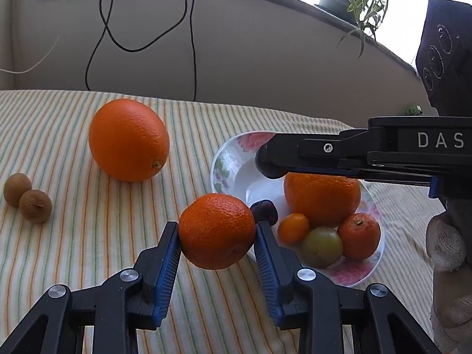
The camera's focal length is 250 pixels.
If the small tangerine located at (217, 230) and the small orange fruit located at (294, 228) traded places, would the small tangerine located at (217, 230) then be on the left or right of the small orange fruit located at (294, 228) in the photo? right
Which way should I push the small tangerine located at (217, 230) to get it closer to the greenish fruit located at (322, 245): left or right, from the camera's view? right
Comparing closeness to the camera, which of these claims is a mistake: the small orange fruit located at (294, 228) is nearer or the small tangerine located at (217, 230) is nearer? the small orange fruit is nearer
If the true camera distance of the greenish fruit located at (322, 245) were mistakenly recorded as the distance of the small tangerine located at (217, 230), would the recorded value for the small tangerine located at (217, 230) be too high or too low? too high
